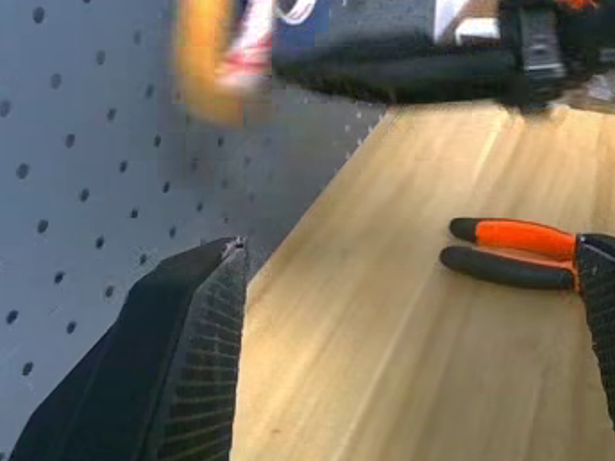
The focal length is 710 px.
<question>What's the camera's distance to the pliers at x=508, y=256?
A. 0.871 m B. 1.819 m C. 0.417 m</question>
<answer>C</answer>
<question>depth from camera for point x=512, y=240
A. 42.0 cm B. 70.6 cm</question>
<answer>A</answer>
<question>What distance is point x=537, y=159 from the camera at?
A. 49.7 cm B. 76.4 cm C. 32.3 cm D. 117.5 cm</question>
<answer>A</answer>
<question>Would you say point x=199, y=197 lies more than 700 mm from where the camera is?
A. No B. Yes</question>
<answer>A</answer>
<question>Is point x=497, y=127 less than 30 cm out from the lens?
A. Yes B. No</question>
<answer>B</answer>
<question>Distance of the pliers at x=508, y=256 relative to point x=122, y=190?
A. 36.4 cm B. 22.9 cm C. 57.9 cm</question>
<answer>B</answer>
